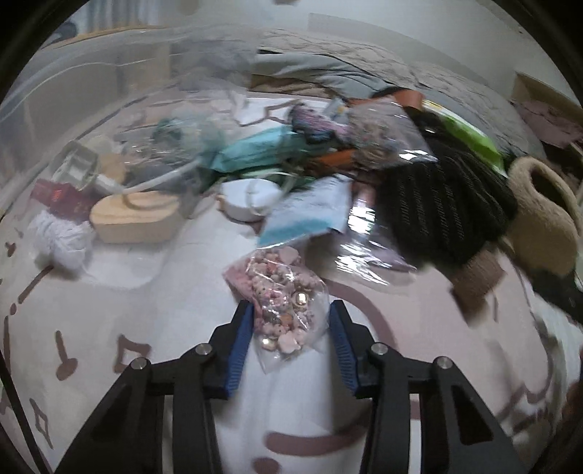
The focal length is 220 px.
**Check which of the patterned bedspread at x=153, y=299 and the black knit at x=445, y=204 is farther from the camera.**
the black knit

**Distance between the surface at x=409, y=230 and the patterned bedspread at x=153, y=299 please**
~17.9 cm

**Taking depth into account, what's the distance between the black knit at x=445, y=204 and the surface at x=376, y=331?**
~11.3 cm

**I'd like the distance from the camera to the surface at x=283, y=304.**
~11.8 cm

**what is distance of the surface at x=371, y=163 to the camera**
~16.7 cm

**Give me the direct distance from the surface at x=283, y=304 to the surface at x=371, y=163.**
~13.2 cm

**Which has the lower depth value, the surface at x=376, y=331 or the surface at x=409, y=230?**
the surface at x=376, y=331

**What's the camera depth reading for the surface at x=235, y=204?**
~17.4 cm

